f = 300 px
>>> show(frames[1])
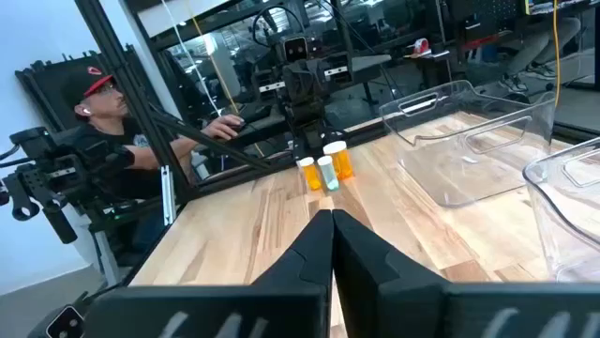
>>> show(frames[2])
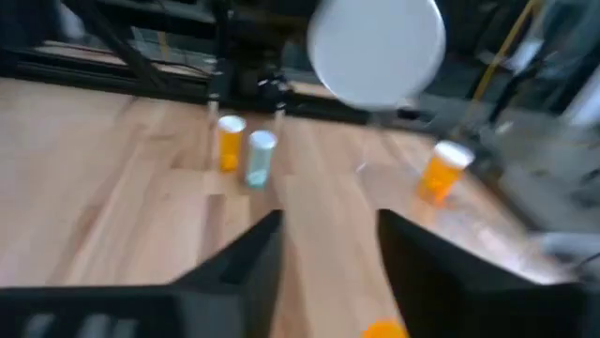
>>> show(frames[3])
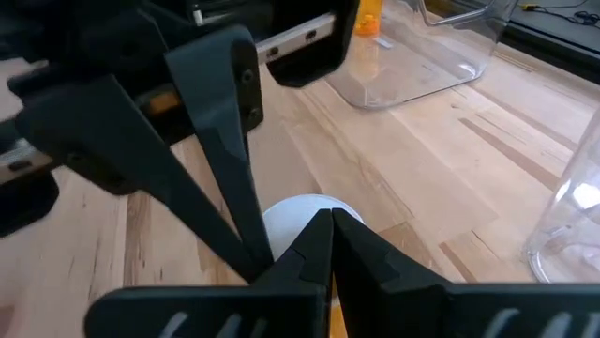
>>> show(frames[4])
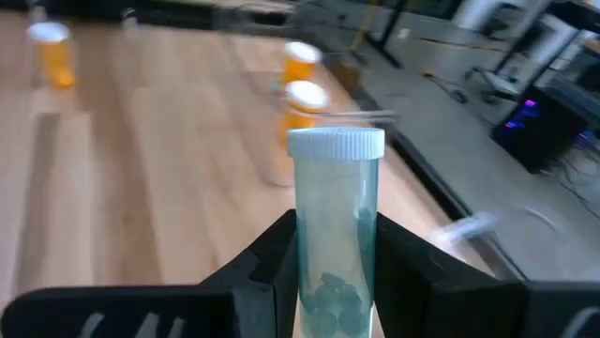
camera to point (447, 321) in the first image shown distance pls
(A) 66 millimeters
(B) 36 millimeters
B

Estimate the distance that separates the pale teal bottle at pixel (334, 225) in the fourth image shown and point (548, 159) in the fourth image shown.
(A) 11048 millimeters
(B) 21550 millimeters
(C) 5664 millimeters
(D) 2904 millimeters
D

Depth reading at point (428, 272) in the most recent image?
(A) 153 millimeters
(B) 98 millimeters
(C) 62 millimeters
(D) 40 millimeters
C

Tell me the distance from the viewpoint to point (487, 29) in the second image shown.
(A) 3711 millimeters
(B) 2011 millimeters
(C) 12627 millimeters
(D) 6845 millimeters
B

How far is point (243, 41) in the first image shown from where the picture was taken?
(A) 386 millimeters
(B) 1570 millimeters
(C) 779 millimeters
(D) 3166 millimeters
D

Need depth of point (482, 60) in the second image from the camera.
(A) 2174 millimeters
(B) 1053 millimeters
A

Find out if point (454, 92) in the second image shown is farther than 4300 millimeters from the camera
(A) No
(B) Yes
A

